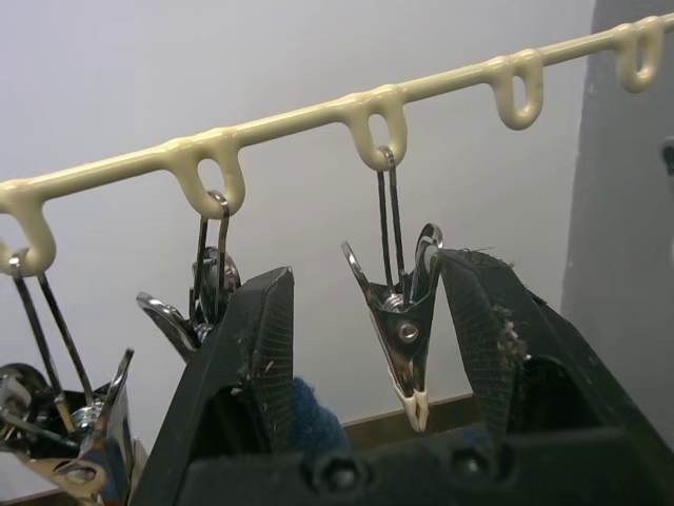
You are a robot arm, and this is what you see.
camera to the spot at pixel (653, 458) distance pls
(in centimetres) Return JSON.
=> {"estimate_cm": 5.2}
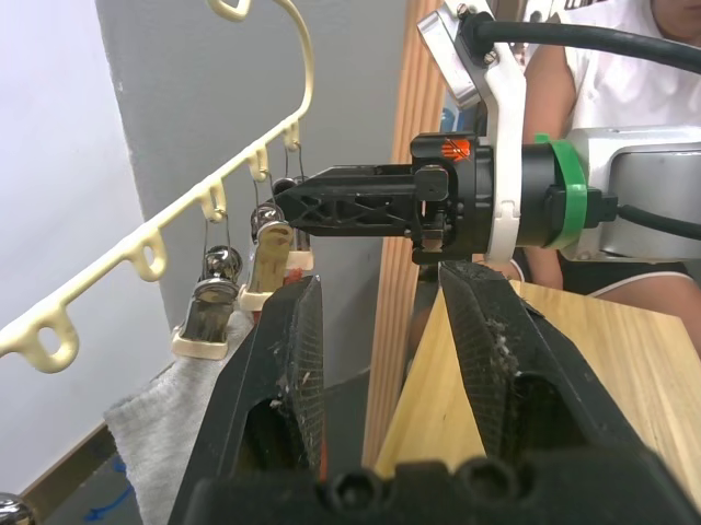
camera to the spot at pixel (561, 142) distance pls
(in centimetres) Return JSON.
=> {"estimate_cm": 17.9}
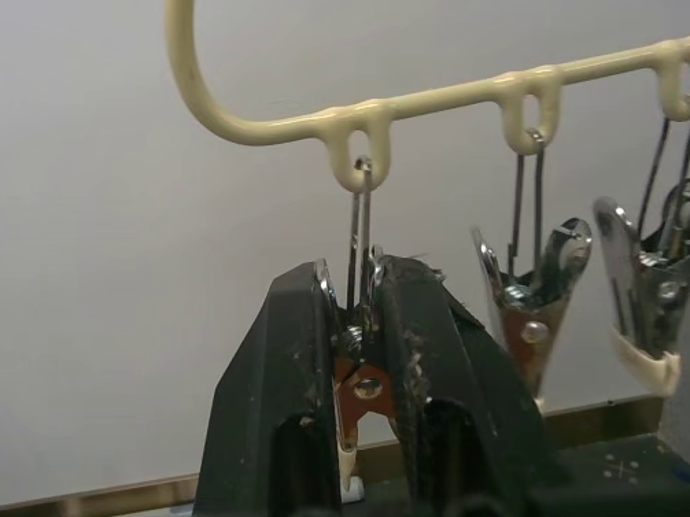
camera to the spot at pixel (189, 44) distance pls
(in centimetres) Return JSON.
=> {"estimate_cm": 10.6}
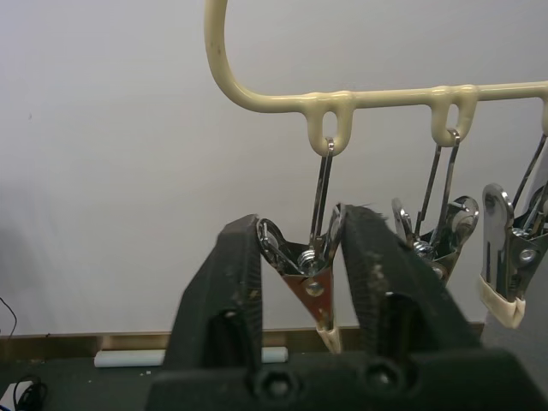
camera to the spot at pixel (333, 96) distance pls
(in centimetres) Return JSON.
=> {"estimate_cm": 14.1}
